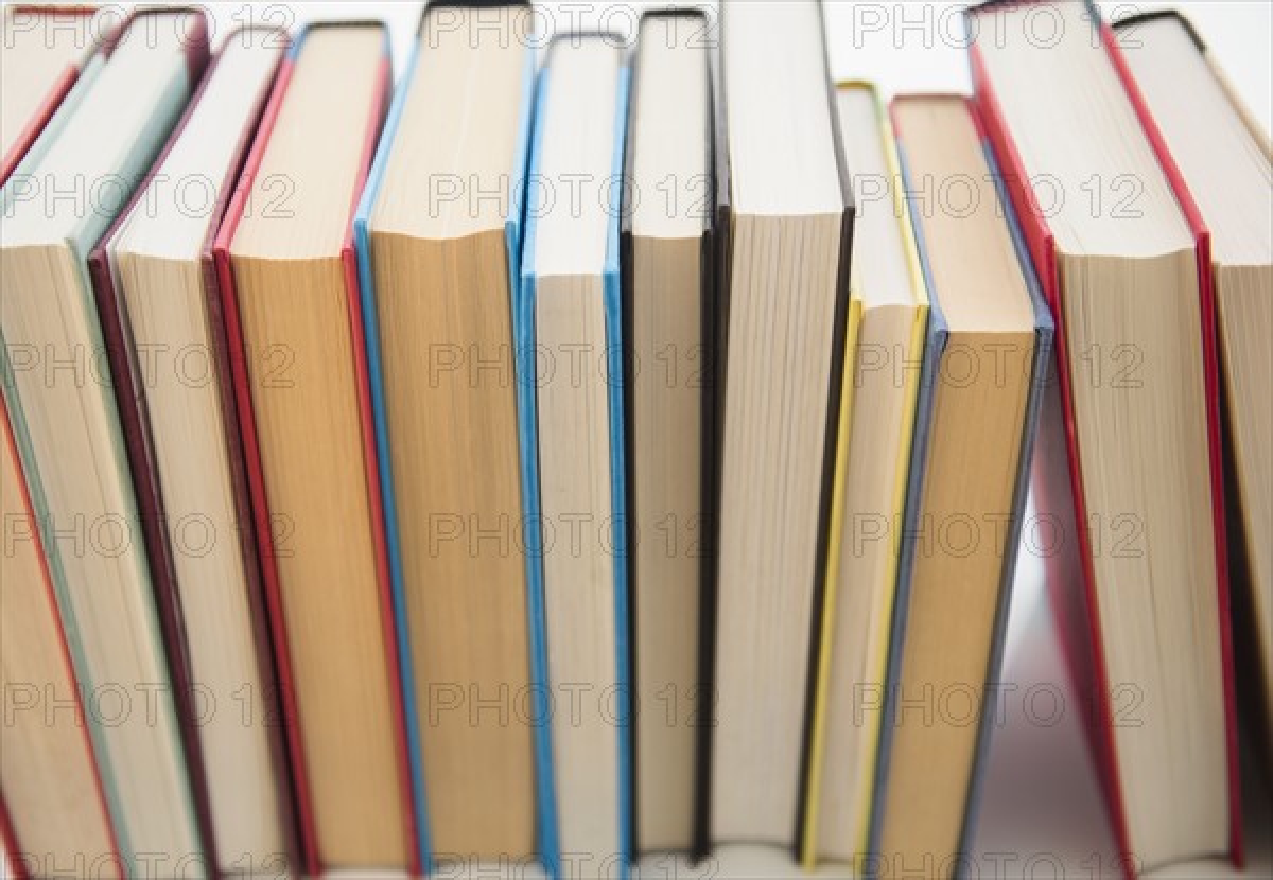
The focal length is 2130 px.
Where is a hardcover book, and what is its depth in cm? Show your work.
Location: (671, 425)
Endpoints: (665, 851), (671, 11)
Apparent size = √((671 - 665)² + (851 - 11)²) = 840 px
Actual size ≈ 22.7 cm
Distance = focal length × actual size / apparent size = 2130 × 22.7 / 840 = 57.6 cm
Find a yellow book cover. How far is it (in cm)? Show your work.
Location: (839, 495)
Endpoints: (813, 864), (877, 94)
Apparent size = √((877 - 813)² + (864 - 94)²) = 773 px
Actual size ≈ 21.3 cm
Distance = focal length × actual size / apparent size = 2130 × 21.3 / 773 = 58.7 cm
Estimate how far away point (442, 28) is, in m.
0.61
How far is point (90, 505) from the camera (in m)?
0.55
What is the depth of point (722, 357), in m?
0.55
